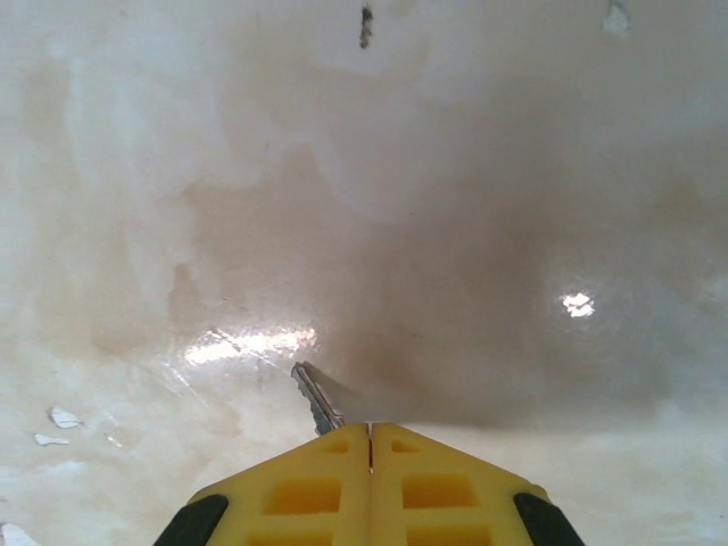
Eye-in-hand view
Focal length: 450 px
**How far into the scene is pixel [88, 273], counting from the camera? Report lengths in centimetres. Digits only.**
10.0

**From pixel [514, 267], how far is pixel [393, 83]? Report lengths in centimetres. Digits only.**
4.1

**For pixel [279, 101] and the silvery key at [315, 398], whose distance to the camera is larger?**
silvery key at [315, 398]

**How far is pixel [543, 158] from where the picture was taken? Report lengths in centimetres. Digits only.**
7.8

